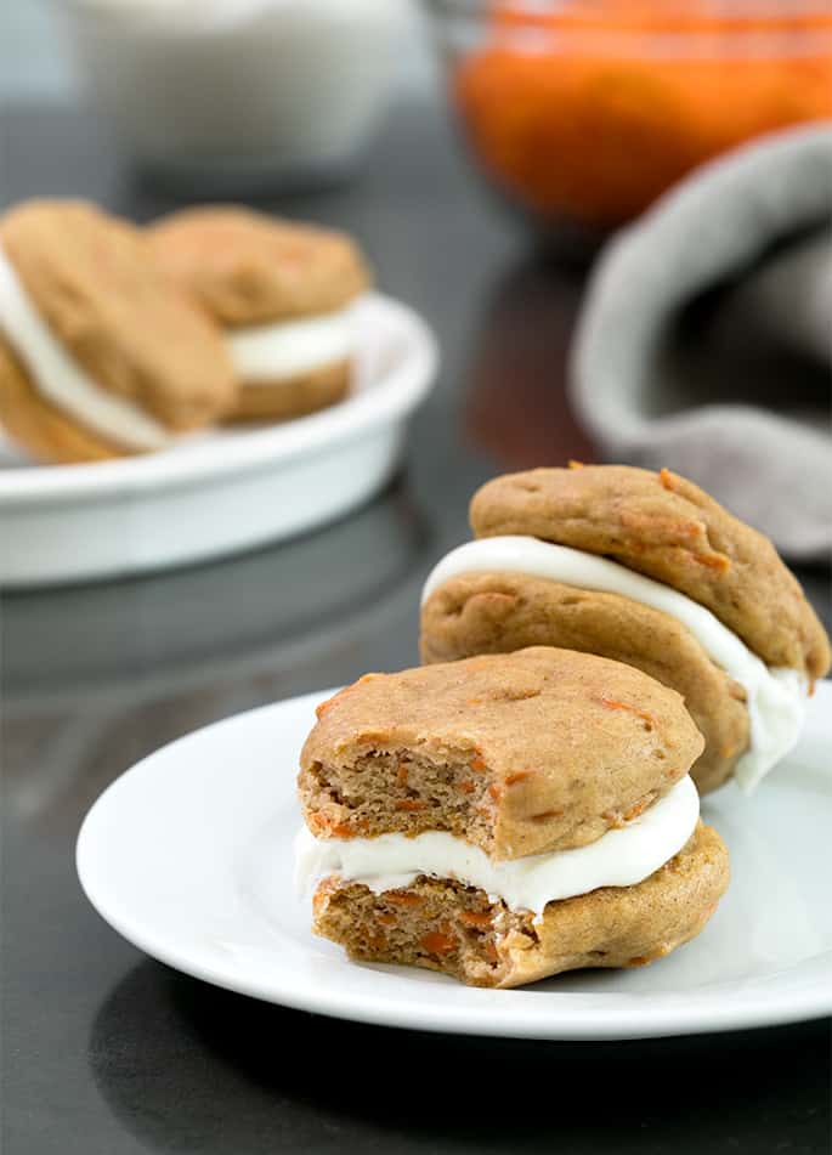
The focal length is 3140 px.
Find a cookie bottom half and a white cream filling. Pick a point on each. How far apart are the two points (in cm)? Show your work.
Cookie bottom half: at (525, 938), depth ≈ 51.7 cm
White cream filling: at (514, 873), depth ≈ 52.3 cm
Difference in the image plane ≈ 1.0 cm
Depth difference = 52.3 − 51.7 = 0.6 cm
Distance = √(difference in the image plane² + depth difference²) = √(1.0² + 0.6²) = 1.2 cm
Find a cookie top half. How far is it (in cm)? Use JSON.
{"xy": [496, 752], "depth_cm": 51.5}
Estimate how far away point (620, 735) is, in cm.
52.6
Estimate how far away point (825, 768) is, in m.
0.616
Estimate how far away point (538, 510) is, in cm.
58.5
